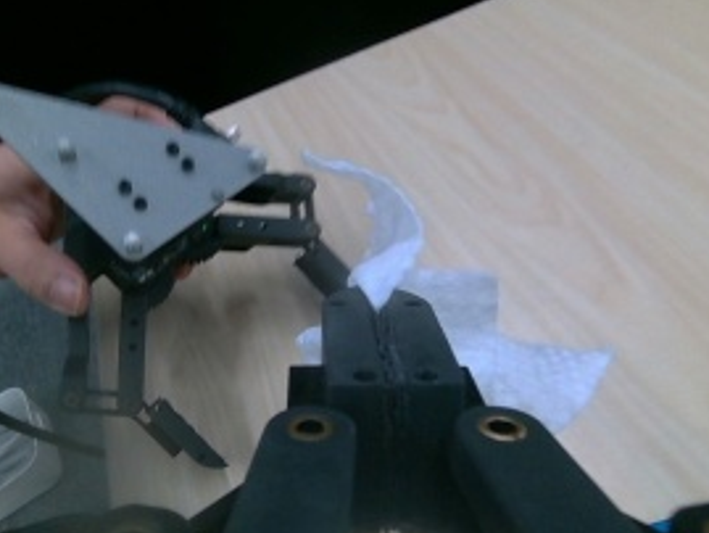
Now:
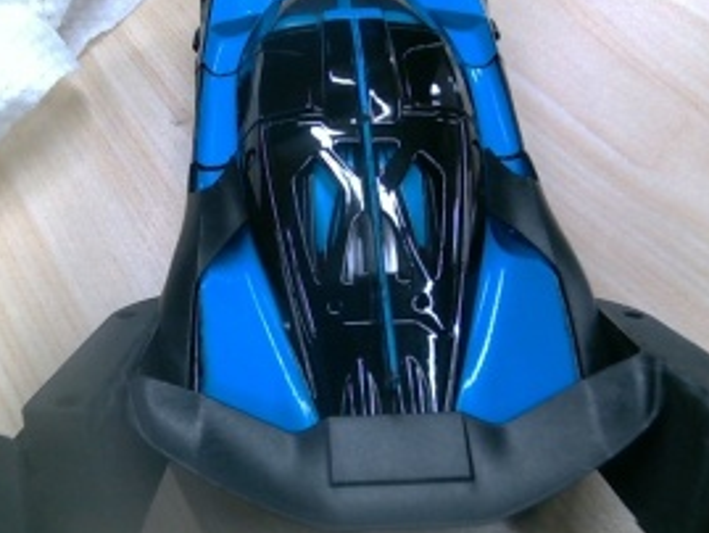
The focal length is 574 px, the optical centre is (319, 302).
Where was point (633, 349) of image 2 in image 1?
on the gripper
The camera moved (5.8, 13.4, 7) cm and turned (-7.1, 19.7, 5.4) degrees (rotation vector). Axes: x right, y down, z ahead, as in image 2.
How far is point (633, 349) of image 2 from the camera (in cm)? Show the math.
In image 1: it moves with the camera, so can't triangulate
Estimated depth ≈ 7.2 cm
